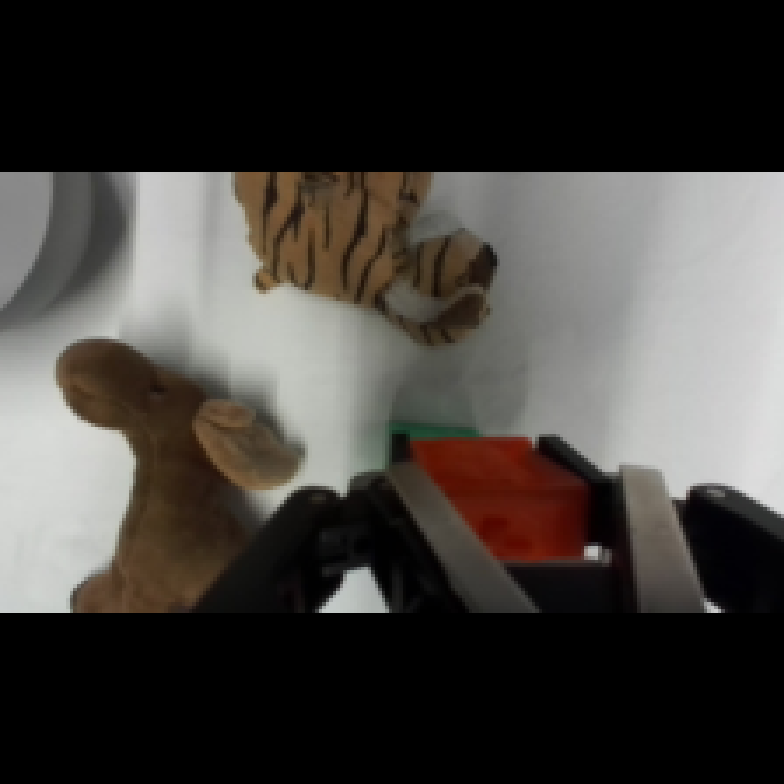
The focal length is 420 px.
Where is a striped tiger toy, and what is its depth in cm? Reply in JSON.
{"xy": [337, 236], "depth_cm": 18.8}
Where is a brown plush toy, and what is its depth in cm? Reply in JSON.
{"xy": [176, 533], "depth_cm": 20.5}
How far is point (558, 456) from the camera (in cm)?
13.8
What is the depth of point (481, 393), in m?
0.254
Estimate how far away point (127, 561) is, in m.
0.207
